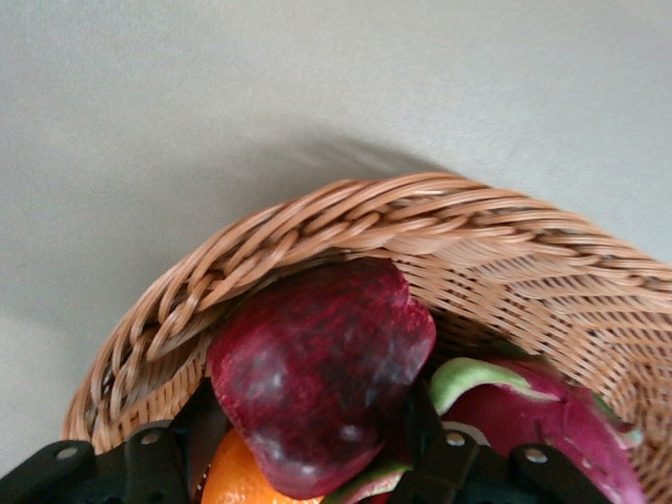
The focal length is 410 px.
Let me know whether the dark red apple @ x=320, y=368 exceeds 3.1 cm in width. Yes.
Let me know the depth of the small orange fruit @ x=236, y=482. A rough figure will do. 16 cm.
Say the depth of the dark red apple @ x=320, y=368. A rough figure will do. 12 cm.
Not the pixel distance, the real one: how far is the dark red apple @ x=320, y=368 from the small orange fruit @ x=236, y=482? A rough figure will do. 7 cm.
